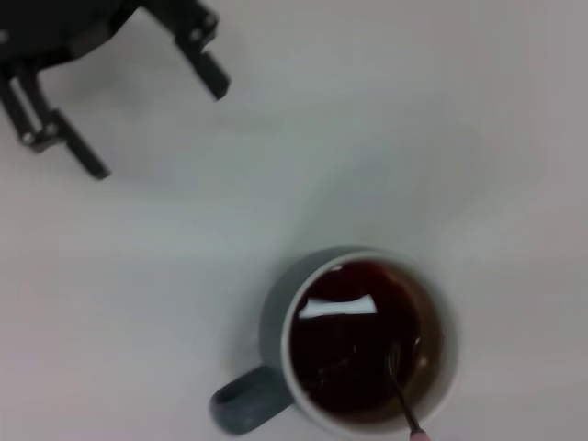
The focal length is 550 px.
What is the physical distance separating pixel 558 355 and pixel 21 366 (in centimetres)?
30.4

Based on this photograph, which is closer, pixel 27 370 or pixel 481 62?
pixel 27 370

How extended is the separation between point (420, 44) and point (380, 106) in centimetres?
4.8

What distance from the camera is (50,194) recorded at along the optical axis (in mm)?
312

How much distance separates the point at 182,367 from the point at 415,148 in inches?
7.39

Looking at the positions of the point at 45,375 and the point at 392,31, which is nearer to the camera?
the point at 45,375

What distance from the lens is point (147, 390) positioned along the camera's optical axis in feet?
1.00

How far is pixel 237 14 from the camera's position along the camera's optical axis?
0.34 m

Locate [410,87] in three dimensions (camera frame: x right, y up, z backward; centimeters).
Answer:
(6.8, 8.3, -34.6)

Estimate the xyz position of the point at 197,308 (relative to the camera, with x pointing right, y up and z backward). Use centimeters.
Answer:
(-5.8, -4.9, -31.3)

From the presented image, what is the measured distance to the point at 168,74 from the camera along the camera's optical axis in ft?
1.08

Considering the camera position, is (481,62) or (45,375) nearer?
(45,375)

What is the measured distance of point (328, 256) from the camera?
32.2cm

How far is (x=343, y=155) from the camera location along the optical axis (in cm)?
33.5

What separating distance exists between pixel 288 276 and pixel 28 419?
0.514 ft

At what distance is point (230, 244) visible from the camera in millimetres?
320

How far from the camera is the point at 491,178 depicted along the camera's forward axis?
1.127 feet

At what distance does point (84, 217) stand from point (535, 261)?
265 mm

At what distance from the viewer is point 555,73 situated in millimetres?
358

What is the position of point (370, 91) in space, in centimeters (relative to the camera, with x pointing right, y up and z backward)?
(4.3, 8.0, -34.2)

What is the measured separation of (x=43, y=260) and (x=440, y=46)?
0.877 feet
